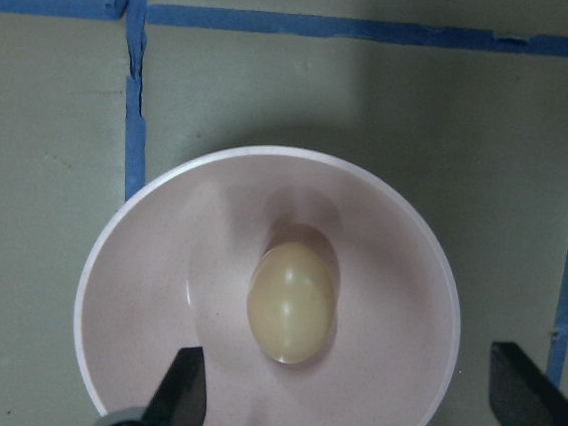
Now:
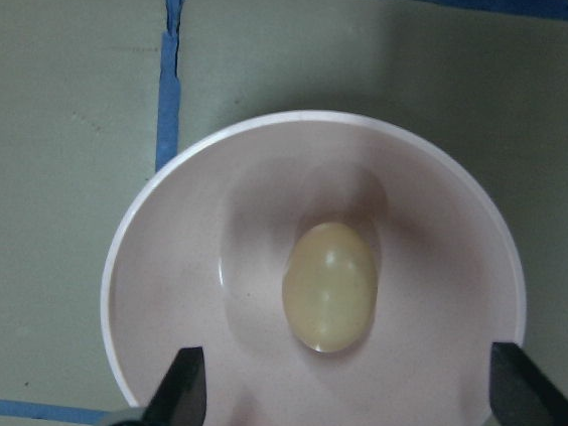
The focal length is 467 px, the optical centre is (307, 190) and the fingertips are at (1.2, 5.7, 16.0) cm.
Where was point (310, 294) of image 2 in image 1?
[273, 310]
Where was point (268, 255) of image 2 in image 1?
[233, 276]
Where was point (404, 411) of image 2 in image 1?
[363, 413]
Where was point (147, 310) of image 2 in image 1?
[119, 333]
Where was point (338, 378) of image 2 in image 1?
[304, 386]
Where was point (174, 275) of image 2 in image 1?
[145, 299]
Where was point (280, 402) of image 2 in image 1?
[250, 413]
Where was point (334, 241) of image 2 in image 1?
[293, 259]
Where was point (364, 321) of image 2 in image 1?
[323, 333]
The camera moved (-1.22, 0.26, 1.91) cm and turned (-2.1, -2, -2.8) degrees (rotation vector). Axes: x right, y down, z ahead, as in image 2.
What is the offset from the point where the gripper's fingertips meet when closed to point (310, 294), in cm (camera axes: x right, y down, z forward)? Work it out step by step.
In image 1: (273, 310)
Lens distortion: small
With the camera's turn undone = (273, 310) rotated by (2.1, 2, 2.8) degrees = (284, 290)
Disparity in x = 284 − 310 = -26 px
Pixels from centre = 284 − 307 = -23 px
Depth = (focal length × move right − pixels from centre × move ahead) ÷ disparity = (467 × (-1.22) − (-23) × 1.91) ÷ (-26) = (-569.74 − (-43.93)) ÷ (-26) = -525.81 ÷ (-26) = 20.2 cm
Right of the camera = (x − centre x) × depth ÷ focal length = (310 − 307) × 20.2 ÷ 467 = 0.1 cm
Down from the camera = (y − centre y) × depth ÷ focal length = (294 − 190) × 20.2 ÷ 467 = 4.5 cm
From the fingertips = (right, down, depth) − fingertips = (0.1, 4.5, 20.2) − (1.2, 5.7, 16.0) = (-1.1, -1.2, 4.2) cm
Is that point where the fingertips would close? no
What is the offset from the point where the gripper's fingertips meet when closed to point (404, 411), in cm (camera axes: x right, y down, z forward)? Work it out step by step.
In image 1: (363, 413)
Lens distortion: small
With the camera's turn undone = (363, 413) rotated by (2.1, 2, 2.8) degrees = (368, 396)
Disparity in x = 368 − 404 = -36 px
Pixels from centre = 368 − 307 = 61 px
Depth = (focal length × move right − pixels from centre × move ahead) ÷ disparity = (467 × (-1.22) − 61 × 1.91) ÷ (-36) = (-569.74 − 116.51) ÷ (-36) = -686.25 ÷ (-36) = 19.1 cm
Right of the camera = (x − centre x) × depth ÷ focal length = (404 − 307) × 19.1 ÷ 467 = 4.0 cm
Down from the camera = (y − centre y) × depth ÷ focal length = (411 − 190) × 19.1 ÷ 467 = 9.0 cm
From the fingertips = (right, down, depth) − fingertips = (4.0, 9.0, 19.1) − (1.2, 5.7, 16.0) = (2.8, 3.3, 3.1) cm
Is that point where the fingertips would close? no
